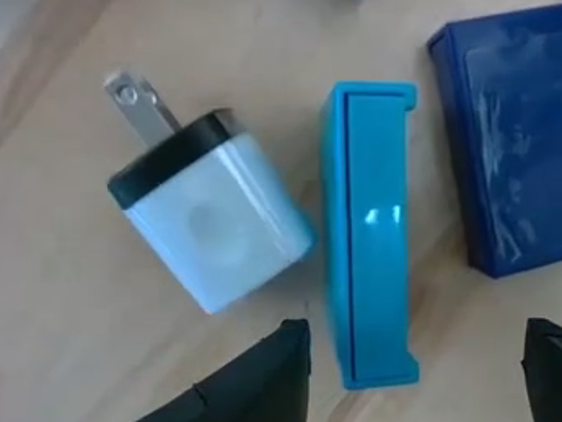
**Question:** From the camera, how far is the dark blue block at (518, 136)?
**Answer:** 11.7 cm

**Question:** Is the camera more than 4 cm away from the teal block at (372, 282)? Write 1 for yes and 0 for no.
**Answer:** 1

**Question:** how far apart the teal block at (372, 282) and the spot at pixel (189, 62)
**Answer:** 6.9 cm

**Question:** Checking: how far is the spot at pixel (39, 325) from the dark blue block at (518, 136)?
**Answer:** 12.4 cm

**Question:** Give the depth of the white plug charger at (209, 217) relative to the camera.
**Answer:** 10.7 cm

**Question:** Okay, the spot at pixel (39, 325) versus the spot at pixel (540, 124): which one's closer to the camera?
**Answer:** The spot at pixel (540, 124)

